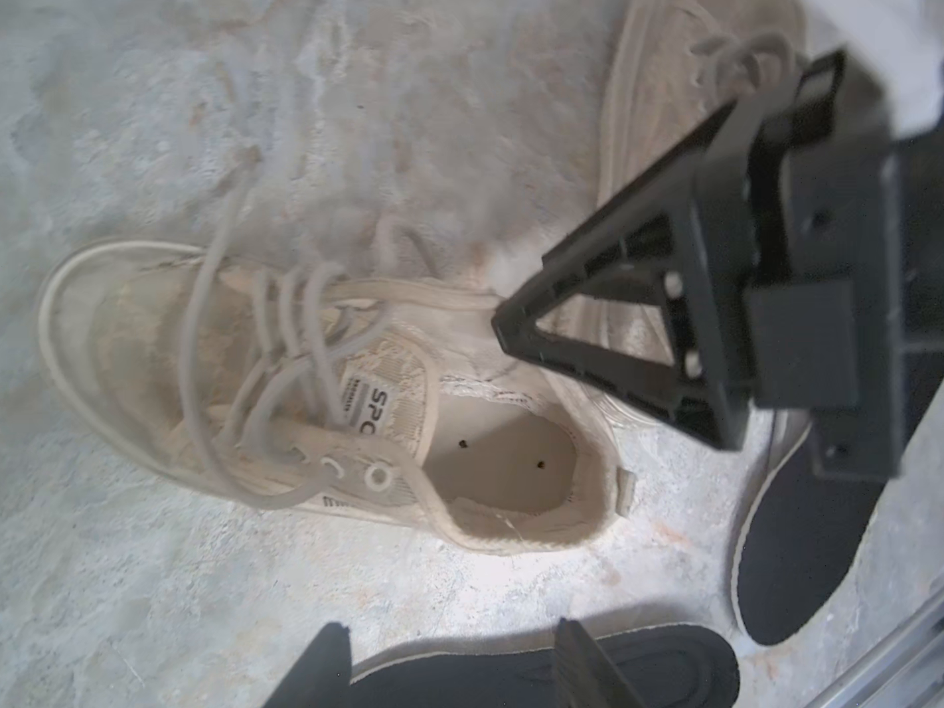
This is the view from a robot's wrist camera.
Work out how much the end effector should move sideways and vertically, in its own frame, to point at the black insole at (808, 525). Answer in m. 0.212 to the right and 0.103 down
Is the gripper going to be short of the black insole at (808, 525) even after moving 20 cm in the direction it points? no
